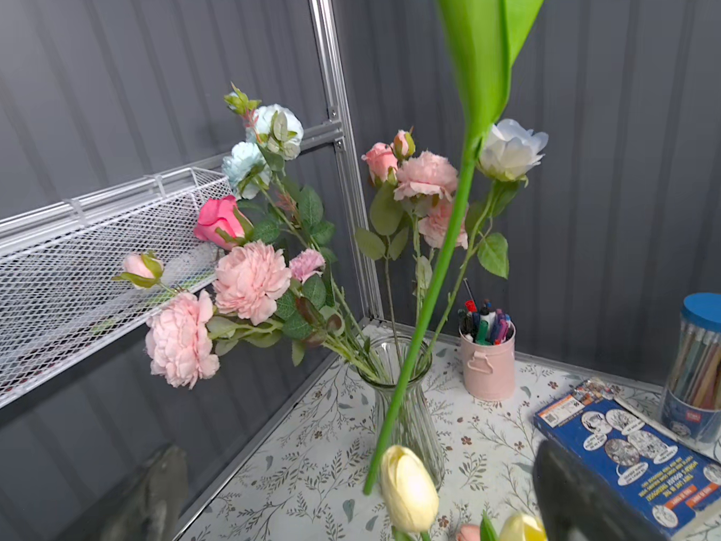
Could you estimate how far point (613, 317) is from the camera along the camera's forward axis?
2.157 feet

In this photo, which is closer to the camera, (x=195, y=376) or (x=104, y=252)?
(x=195, y=376)

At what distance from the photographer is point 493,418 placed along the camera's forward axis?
62.0cm

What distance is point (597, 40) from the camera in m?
0.498

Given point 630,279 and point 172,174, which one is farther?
point 630,279

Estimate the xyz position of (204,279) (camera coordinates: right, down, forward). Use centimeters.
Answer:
(-19.0, 1.0, 43.3)

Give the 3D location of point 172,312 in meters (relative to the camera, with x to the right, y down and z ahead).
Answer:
(-0.154, 0.031, 0.292)

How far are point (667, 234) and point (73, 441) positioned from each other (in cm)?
87.3

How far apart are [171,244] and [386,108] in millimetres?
484

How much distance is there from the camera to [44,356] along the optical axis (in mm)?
326

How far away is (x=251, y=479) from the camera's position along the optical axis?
602 mm

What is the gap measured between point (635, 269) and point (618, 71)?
29.6 centimetres

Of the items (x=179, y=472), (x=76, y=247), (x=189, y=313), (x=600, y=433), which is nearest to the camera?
(x=179, y=472)

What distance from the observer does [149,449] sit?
1.734 ft

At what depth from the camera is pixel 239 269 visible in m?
0.316

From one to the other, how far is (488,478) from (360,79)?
696 mm

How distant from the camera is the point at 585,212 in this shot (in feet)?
1.990

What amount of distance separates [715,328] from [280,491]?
623 millimetres

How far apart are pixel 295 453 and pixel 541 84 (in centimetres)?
69.6

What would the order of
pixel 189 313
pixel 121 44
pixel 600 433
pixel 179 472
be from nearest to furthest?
pixel 179 472 → pixel 189 313 → pixel 121 44 → pixel 600 433

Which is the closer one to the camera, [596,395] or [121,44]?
[121,44]

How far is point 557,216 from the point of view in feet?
2.074

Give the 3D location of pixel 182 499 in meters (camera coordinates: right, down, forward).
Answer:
(-0.048, 0.057, 0.098)
